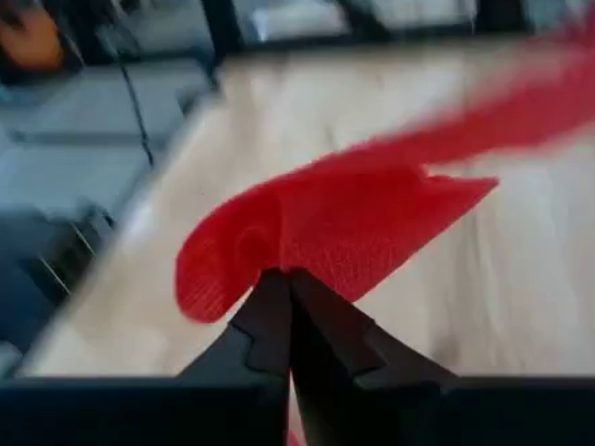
* **proximity winner point (x=435, y=67) vs point (x=246, y=176):** Point (x=246, y=176)
* **estimated depth of point (x=280, y=306):** 8.2 centimetres
* **distance camera to point (x=425, y=62):** 56.2 centimetres
* **estimated depth of point (x=464, y=298):** 29.9 centimetres
* **viewer distance to point (x=429, y=212):** 13.7 centimetres
* **camera range to point (x=150, y=306):** 31.9 centimetres
